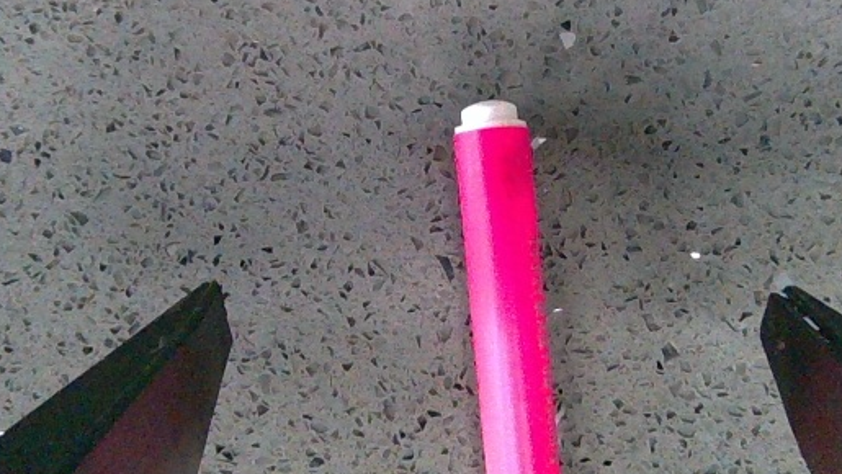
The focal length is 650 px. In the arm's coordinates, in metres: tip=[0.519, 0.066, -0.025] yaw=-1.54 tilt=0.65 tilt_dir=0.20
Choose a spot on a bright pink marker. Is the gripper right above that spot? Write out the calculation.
Bright pink marker: at (507, 330)
Spot straight below the gripper: (485, 289)
Offset right in the image ≈ 0.004 m
Offset up in the image ≈ -0.008 m
Image right, in the arm's axes = (cos(yaw), sin(yaw)) = (cos(-1.54), sin(-1.54)) = (0.031, -1.000)
Image up, in the arm's axes = (-sin(yaw), cos(yaw)) = (1.000, 0.031)
Move = offset right * image right + offset up * image up = 0.004 * (0.031, -1.000) + (-0.008) * (1.000, 0.031) = (-0.008, -0.004) m
New position = tip + move = (0.519, 0.066) + (-0.008, -0.004) = (0.511, 0.062) m
Length of the move = sqrt((-0.008)^2 + (-0.004)^2) = 0.009 m
Lined up (within 0.02 m)? 0.009 < 0.02, so yes
